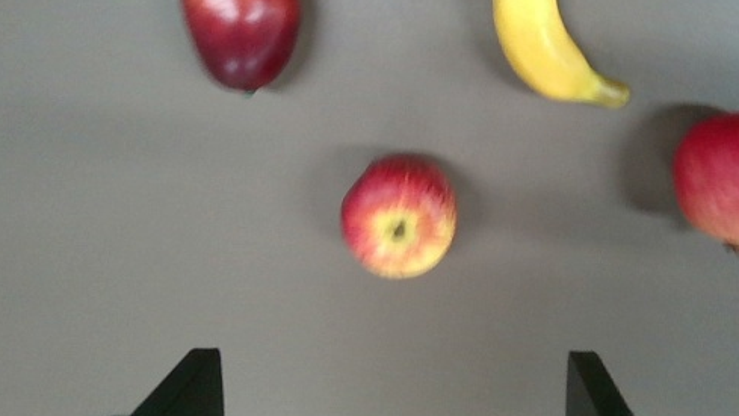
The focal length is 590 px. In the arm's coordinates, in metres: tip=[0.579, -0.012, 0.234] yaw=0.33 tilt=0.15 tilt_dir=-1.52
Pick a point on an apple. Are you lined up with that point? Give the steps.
Apple: at (398, 217)
Going straight down, the gripper lands at: (426, 193)
Gap right in the image ≈ -0.017 m
Gap up in the image ≈ -0.012 m
Image right, in the arm's axes = (cos(yaw), sin(yaw)) = (cos(0.33), sin(0.33)) = (0.946, 0.324)
Image up, in the arm's axes = (-sin(yaw), cos(yaw)) = (-0.324, 0.946)
Move = gap right × image right + gap up × image up = -0.017 × (0.946, 0.324) + (-0.012) × (-0.324, 0.946) = (-0.012, -0.017) m
Goal = tip + move = (0.579, -0.012) + (-0.012, -0.017) = (0.567, -0.029) m
Distance to move = √((-0.012)² + (-0.017)²) = 0.021 m
Lined up (within 0.02 m)? 0.021 ≥ 0.02, so no
